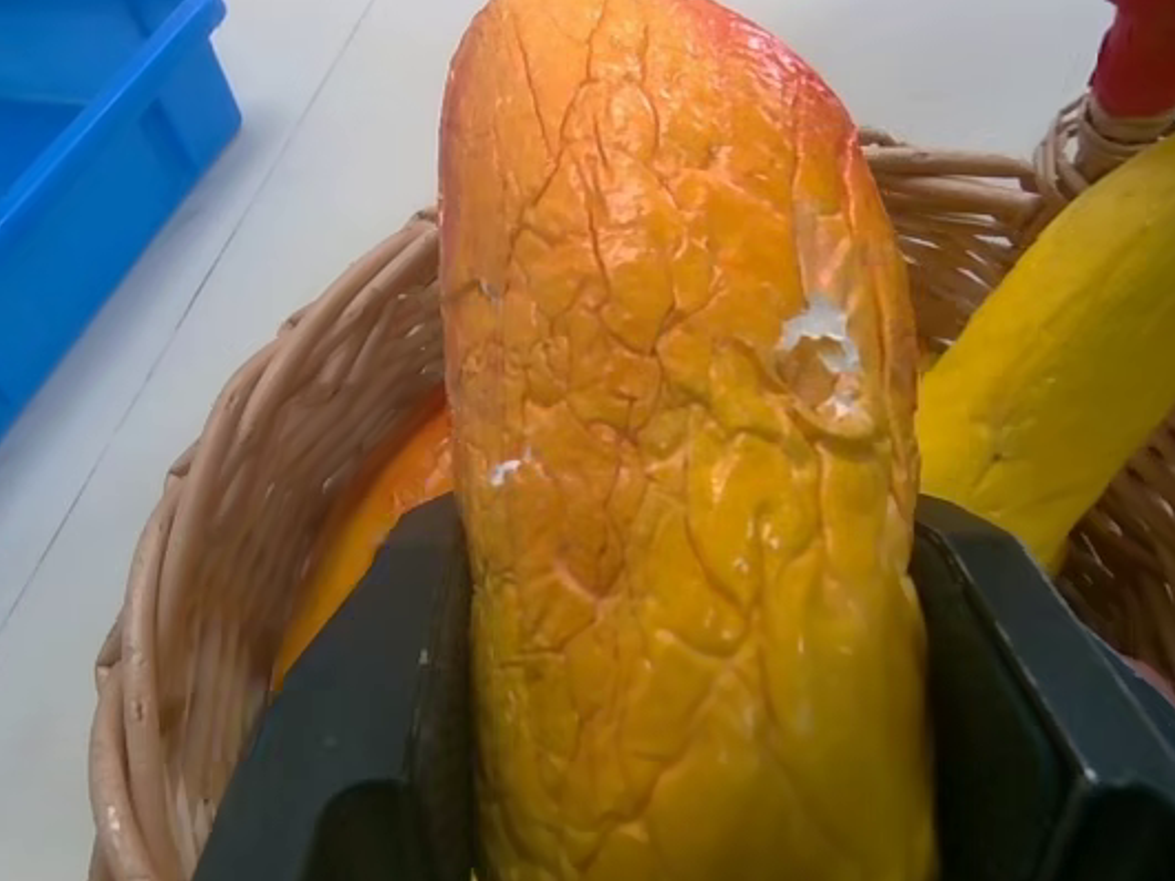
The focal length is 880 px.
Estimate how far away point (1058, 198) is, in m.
0.156
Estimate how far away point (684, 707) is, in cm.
6.1
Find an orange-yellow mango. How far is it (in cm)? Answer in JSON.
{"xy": [680, 488], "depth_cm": 6.6}
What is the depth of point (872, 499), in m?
0.067
